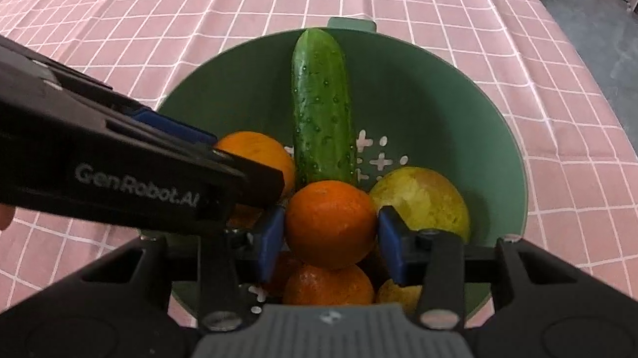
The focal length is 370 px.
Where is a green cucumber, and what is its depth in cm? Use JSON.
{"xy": [325, 142], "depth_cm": 20.3}
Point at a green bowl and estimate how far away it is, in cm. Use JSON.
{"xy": [421, 113], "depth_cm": 24.0}
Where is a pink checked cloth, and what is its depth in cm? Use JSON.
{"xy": [141, 26], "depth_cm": 38.1}
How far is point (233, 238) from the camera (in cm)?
10.2
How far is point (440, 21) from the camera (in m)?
0.397
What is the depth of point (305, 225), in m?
0.134
